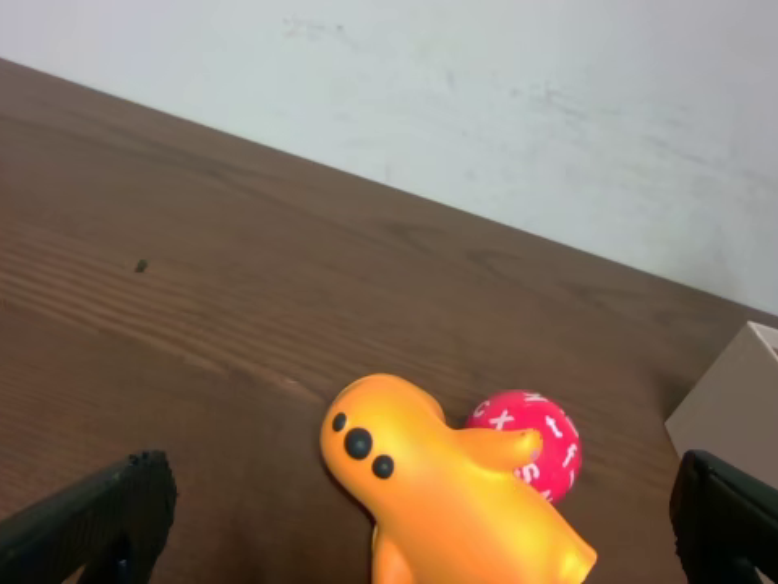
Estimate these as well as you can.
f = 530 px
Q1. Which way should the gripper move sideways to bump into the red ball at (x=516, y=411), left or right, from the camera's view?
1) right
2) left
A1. 1) right

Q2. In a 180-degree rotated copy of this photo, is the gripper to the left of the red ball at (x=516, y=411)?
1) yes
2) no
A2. 2) no

